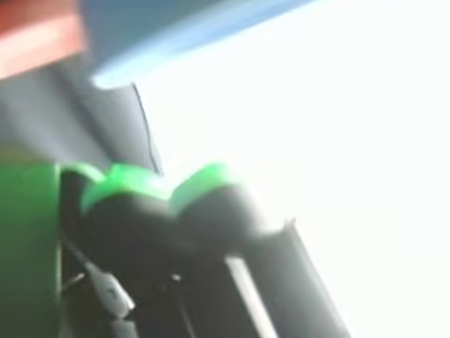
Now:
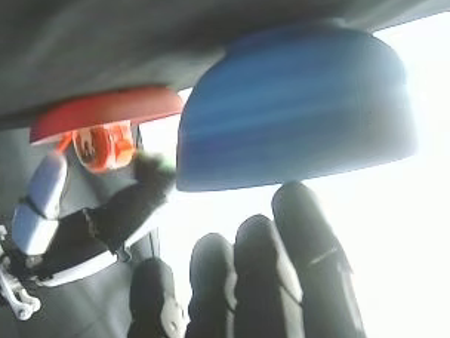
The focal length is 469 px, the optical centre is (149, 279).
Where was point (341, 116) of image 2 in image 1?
out of view
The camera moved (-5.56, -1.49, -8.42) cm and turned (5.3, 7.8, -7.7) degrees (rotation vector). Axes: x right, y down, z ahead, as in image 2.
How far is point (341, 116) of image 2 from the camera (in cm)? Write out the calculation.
Match in image 1: out of view, so can't triangulate
Depth ≈ 20.9 cm
